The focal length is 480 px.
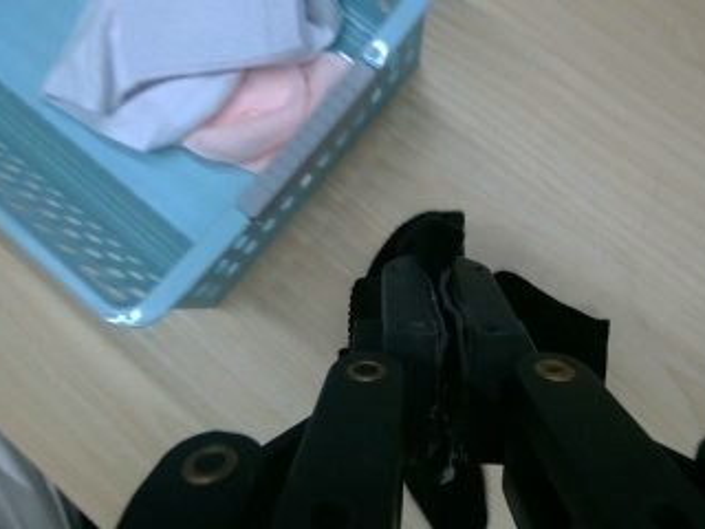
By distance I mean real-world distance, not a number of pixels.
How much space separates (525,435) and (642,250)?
0.754ft

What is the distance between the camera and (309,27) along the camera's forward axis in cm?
27.4

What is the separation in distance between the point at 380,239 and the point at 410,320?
188 mm

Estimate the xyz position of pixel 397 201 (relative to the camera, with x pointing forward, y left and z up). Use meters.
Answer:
(0.272, -0.026, 0.036)

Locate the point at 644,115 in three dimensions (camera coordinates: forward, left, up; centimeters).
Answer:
(26.2, -16.8, 8.6)

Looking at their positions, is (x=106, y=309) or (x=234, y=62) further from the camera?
(x=234, y=62)

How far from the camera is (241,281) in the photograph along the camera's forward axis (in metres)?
0.276

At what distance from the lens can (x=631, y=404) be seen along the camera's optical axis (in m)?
0.243

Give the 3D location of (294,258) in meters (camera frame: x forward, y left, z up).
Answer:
(0.274, 0.032, 0.003)

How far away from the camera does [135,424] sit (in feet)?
0.895

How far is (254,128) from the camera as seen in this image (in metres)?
0.267

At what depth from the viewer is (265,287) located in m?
0.274

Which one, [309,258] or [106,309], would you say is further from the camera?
[309,258]

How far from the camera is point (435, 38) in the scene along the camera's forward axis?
282mm

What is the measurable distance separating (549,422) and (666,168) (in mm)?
260

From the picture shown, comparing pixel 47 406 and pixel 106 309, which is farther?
pixel 47 406

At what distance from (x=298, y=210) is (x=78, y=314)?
0.139 metres

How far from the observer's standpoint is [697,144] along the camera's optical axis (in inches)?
10.08

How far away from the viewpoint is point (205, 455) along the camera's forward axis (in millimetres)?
60

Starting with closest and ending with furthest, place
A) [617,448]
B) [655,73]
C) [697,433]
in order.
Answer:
[617,448], [697,433], [655,73]

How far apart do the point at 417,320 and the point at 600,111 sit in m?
0.245

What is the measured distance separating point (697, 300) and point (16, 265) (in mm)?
386

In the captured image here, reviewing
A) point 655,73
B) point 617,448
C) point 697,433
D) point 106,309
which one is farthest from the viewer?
point 655,73
